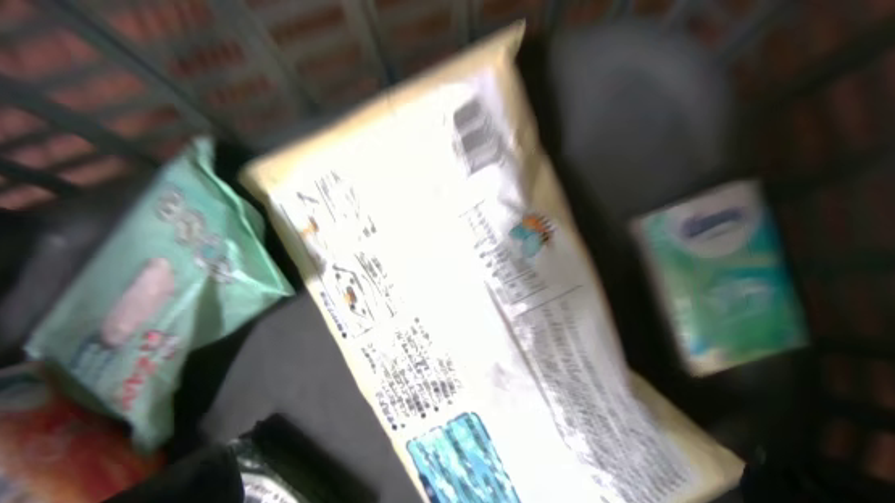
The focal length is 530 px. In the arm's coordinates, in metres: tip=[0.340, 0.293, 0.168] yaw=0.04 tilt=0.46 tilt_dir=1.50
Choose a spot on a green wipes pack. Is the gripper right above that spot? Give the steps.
Green wipes pack: pixel (181, 276)
Going straight down, the gripper lands at: (469, 378)
Error right in the image ~ -0.112 m
Error up in the image ~ 0.039 m
Image right, in the arm's axes = (cos(yaw), sin(yaw)) = (cos(0.04), sin(0.04)) = (0.999, 0.040)
Image up, in the arm's axes = (-sin(yaw), cos(yaw)) = (-0.040, 0.999)
Move = error right * image right + error up * image up = -0.112 * (0.999, 0.040) + 0.039 * (-0.040, 0.999) = (-0.113, 0.034) m
Goal = tip + move = (0.340, 0.293) + (-0.113, 0.034) = (0.227, 0.327) m
Distance to move = sqrt((-0.113)**2 + 0.034**2) = 0.118 m
Lined up (within 0.02 m)? 0.118 >= 0.02, so no
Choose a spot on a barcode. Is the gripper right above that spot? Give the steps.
Barcode: pixel (474, 126)
Going straight down, the gripper lands at: (469, 378)
Error right in the image ~ 0.001 m
Error up in the image ~ 0.096 m
Image right, in the arm's axes = (cos(yaw), sin(yaw)) = (cos(0.04), sin(0.04)) = (0.999, 0.040)
Image up, in the arm's axes = (-sin(yaw), cos(yaw)) = (-0.040, 0.999)
Move = error right * image right + error up * image up = 0.001 * (0.999, 0.040) + 0.096 * (-0.040, 0.999) = (-0.003, 0.096) m
Goal = tip + move = (0.340, 0.293) + (-0.003, 0.096) = (0.337, 0.389) m
Distance to move = sqrt((-0.003)**2 + 0.096**2) = 0.096 m
Lined up (within 0.02 m)? 0.096 >= 0.02, so no
